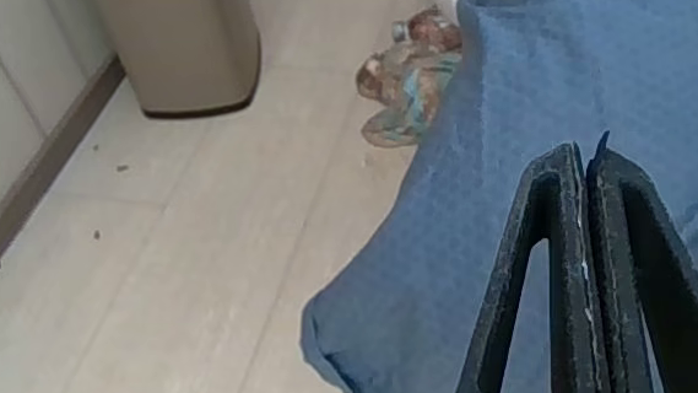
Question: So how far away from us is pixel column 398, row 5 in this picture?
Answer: 56.6 in

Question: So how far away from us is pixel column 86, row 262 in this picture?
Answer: 46.1 in

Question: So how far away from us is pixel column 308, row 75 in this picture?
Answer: 53.2 in

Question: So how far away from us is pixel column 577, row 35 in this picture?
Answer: 12.8 in

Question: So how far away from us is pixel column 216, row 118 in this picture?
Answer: 51.9 in

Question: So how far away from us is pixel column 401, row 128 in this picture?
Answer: 48.1 in

